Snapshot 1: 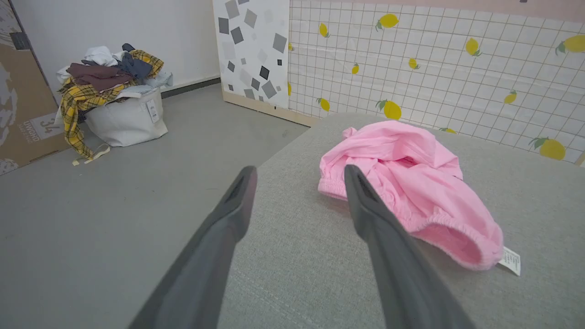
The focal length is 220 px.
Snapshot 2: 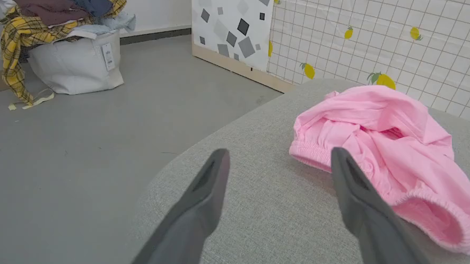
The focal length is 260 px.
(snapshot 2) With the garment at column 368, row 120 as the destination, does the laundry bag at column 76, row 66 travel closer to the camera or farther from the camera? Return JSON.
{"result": "closer"}
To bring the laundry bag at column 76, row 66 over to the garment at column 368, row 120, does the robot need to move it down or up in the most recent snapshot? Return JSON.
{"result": "down"}
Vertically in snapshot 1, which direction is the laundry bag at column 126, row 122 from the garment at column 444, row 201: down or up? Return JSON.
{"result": "up"}
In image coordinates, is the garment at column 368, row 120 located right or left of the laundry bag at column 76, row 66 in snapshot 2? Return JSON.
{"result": "right"}
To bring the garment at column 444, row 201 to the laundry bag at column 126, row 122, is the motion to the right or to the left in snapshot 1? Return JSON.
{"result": "left"}
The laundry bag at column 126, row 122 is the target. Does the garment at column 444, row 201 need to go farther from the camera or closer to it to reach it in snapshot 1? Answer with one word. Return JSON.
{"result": "farther"}
